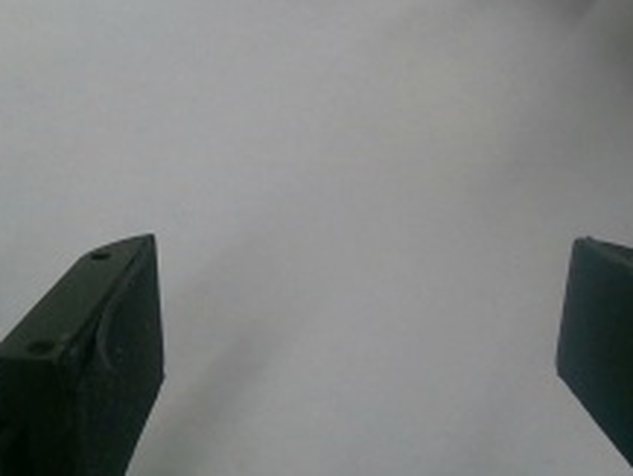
**depth of the surface at (246,311)
Use a full sentence.**
The distance from the camera to the surface at (246,311) is 168 mm.

**How far are the surface at (246,311) and the surface at (158,328) from each other? Use a full sentence.**
A string stretched from the surface at (246,311) to the surface at (158,328) would measure 61 mm.

**Which is closer: the surface at (158,328), the surface at (404,264)? Use a full sentence.**
Comparing how far the surface at (158,328) and the surface at (404,264) are from the camera, the nearer is the surface at (158,328).

**How far into the scene is the surface at (450,176), counting from the camera? Use a full sentence.**
The range from the camera to the surface at (450,176) is 222 mm.

